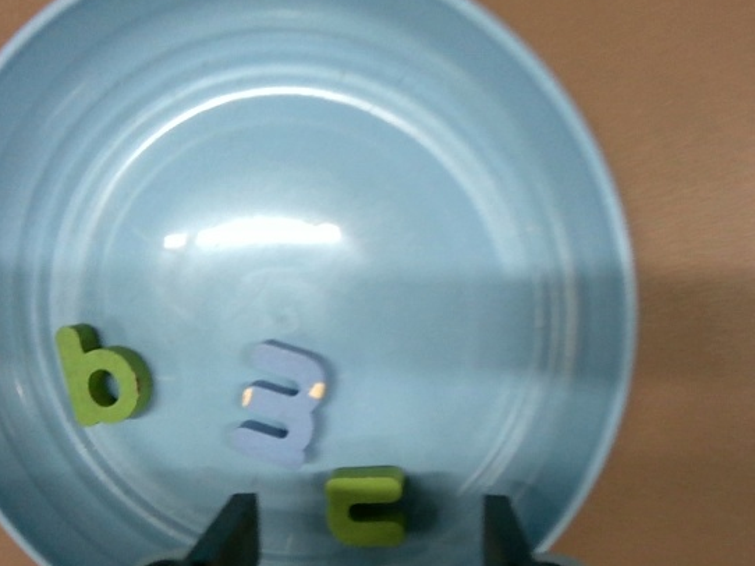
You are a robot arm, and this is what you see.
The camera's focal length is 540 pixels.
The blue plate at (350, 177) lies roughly eleven centimetres from the fingertips.
